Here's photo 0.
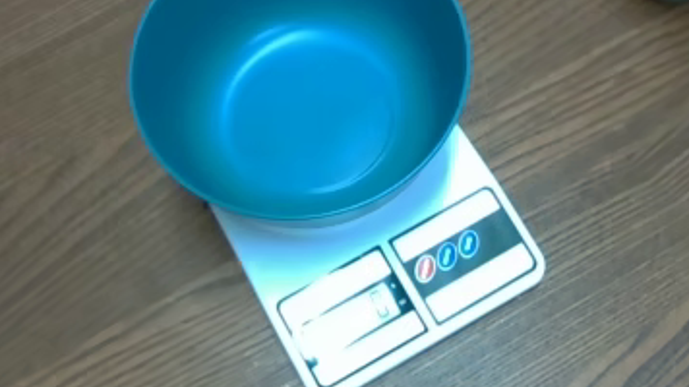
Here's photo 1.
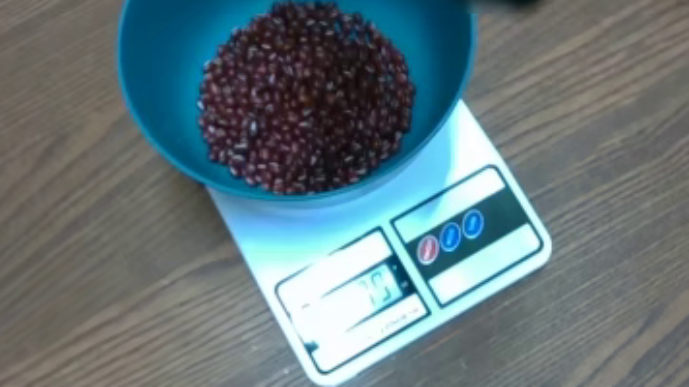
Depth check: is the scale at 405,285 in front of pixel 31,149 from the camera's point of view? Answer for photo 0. Yes.
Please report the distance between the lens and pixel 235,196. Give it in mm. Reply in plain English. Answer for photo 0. The distance from the camera to pixel 235,196 is 343 mm.
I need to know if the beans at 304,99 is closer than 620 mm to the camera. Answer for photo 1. Yes.
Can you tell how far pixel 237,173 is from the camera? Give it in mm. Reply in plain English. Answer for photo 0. Pixel 237,173 is at a depth of 360 mm.
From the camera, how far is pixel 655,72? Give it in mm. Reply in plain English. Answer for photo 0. The distance between the lens and pixel 655,72 is 405 mm.
